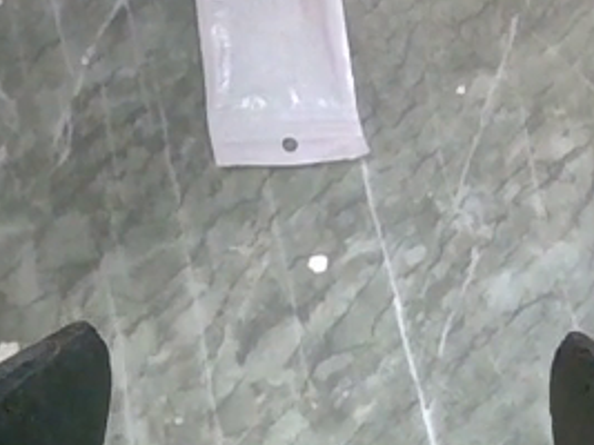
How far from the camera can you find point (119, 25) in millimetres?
353

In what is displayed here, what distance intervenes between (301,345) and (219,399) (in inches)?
1.39

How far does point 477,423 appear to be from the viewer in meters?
0.361

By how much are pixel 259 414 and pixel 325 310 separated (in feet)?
0.149

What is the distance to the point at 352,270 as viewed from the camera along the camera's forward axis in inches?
14.13

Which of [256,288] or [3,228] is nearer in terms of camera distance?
[3,228]

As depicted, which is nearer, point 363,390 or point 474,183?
point 363,390

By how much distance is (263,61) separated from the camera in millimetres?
362

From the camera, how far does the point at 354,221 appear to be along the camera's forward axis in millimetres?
364

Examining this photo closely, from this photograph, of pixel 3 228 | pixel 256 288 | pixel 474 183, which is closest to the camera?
pixel 3 228

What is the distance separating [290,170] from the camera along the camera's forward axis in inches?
14.19

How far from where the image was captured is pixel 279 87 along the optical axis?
363 millimetres

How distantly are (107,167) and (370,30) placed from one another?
120 millimetres

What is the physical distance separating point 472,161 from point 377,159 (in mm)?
42

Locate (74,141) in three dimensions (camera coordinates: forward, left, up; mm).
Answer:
(338, 76, 28)

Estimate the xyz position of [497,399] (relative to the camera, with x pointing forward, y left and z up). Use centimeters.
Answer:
(36.6, -7.8, -6.8)

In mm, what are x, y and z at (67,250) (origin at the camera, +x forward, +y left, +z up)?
(329, 76, -10)

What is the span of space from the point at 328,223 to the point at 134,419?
99 mm

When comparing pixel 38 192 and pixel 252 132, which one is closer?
pixel 38 192

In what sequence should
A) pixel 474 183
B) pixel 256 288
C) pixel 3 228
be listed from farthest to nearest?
pixel 474 183, pixel 256 288, pixel 3 228

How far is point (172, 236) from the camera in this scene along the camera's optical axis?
341 mm

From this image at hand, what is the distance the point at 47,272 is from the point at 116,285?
0.075 feet

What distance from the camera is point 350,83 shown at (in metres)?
0.372
